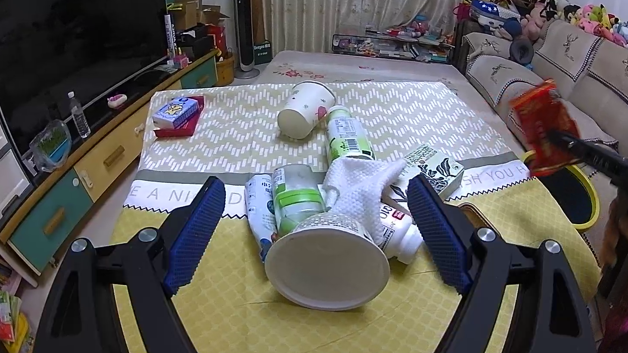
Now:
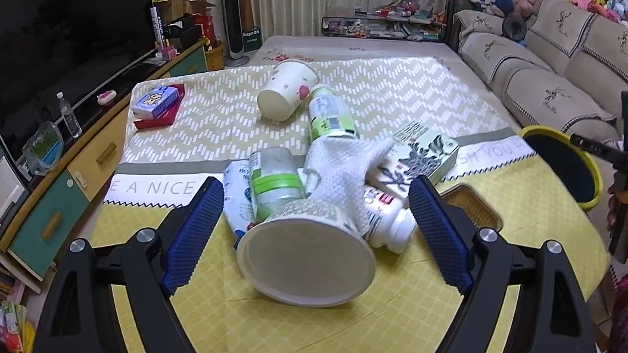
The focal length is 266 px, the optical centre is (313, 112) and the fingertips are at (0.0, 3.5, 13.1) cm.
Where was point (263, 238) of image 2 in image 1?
[289, 247]
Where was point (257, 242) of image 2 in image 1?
[284, 251]
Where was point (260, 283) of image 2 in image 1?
[285, 288]
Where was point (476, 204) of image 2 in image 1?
[478, 221]
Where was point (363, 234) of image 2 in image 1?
[378, 245]
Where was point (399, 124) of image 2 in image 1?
[410, 146]
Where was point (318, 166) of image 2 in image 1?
[338, 183]
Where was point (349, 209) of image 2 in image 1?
[366, 223]
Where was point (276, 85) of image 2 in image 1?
[296, 105]
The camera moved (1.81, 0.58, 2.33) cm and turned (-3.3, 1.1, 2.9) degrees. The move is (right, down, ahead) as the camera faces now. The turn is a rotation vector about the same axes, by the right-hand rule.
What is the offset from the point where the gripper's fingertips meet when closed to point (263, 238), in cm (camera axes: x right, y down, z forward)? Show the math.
In image 1: (289, 247)
Lens distortion: too large to triangulate
Depth by eye ≈ 14.7 cm
Right of the camera ≈ -3.0 cm
Down from the camera ≈ 7.7 cm
Offset = (right, down, depth) - fingertips = (-3.0, 7.7, 14.7) - (0.0, 3.5, 13.1) = (-3.0, 4.2, 1.6) cm
Would the fingertips close on that exact spot? no
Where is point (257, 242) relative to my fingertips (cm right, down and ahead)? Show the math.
In image 1: (284, 251)
Lens distortion: too large to triangulate
Depth by eye ≈ 14.9 cm
Right of the camera ≈ -3.5 cm
Down from the camera ≈ 8.1 cm
Offset = (right, down, depth) - fingertips = (-3.5, 8.1, 14.9) - (0.0, 3.5, 13.1) = (-3.5, 4.6, 1.8) cm
Would the fingertips close on that exact spot? no
